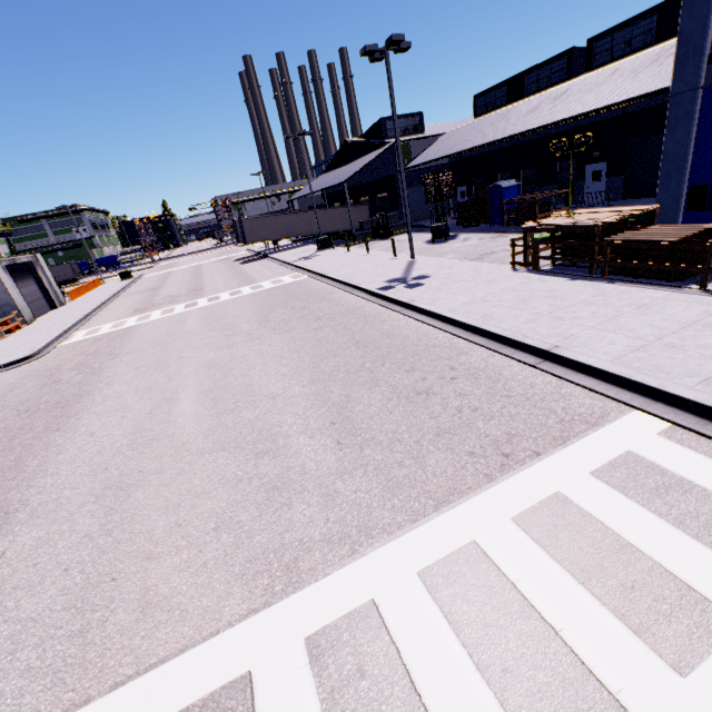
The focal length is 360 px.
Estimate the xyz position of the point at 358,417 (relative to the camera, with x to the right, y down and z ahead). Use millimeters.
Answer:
(57, 1271, 7328)

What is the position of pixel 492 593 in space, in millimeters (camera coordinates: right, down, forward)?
(1455, 2536, 3801)

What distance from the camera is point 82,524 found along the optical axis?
19.8 ft

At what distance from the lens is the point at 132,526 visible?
18.9 ft

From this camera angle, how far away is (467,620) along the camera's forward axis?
3.62 metres

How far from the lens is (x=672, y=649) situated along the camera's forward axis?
10.2 ft

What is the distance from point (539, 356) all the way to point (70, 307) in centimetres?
3781

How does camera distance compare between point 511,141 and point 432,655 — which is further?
point 511,141

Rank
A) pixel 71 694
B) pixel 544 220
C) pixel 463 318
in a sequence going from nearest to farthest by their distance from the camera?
pixel 71 694 → pixel 463 318 → pixel 544 220

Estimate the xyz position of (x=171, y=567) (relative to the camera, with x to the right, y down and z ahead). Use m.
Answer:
(-2.53, 2.91, 4.89)

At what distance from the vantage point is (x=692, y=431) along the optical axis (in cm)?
525

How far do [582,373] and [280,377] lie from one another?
23.5ft

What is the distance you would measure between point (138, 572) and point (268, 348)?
800cm

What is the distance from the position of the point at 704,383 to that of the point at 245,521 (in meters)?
7.64

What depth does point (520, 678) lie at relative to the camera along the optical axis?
10.3ft

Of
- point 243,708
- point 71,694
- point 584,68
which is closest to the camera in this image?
point 243,708

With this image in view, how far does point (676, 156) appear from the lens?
14.4m

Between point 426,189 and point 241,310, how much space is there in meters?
17.3

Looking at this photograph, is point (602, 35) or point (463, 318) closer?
point (463, 318)

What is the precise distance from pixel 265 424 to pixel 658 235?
12.1m

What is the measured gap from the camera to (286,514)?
17.6 ft

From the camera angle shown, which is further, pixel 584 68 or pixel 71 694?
pixel 584 68

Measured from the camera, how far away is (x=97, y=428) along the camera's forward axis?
9.23m
